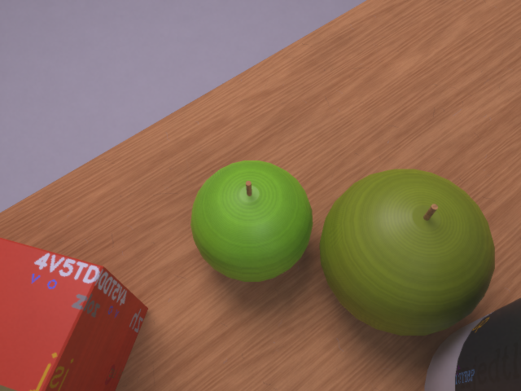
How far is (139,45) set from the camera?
48.06 inches

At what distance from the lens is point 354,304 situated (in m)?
0.19

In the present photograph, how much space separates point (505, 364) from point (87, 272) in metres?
0.15

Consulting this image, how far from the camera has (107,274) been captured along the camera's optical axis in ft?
0.57

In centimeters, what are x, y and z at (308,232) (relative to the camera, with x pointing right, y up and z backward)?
(2.4, -1.9, -21.1)

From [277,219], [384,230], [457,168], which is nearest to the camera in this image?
[384,230]

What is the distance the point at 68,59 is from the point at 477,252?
1273 millimetres

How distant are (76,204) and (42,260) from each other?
0.10 m

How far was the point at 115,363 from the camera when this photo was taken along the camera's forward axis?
205 millimetres

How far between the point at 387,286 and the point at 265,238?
0.06m

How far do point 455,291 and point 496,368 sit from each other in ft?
0.11

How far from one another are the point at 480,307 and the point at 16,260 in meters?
0.23

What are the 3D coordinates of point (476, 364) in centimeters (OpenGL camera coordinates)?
(8.2, -6.4, -16.1)

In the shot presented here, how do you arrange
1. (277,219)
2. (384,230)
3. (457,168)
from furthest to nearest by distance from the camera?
(457,168), (277,219), (384,230)

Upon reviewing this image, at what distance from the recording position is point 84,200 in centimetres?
26.7

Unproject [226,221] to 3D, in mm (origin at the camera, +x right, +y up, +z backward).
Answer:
(-16, -12, -196)

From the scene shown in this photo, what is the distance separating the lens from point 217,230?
0.650 feet

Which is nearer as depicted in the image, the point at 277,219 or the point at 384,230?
the point at 384,230

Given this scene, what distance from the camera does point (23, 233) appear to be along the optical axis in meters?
0.26

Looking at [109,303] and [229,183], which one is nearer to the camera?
[109,303]

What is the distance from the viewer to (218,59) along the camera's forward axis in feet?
3.89

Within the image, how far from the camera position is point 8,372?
0.15 meters

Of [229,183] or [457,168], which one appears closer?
[229,183]
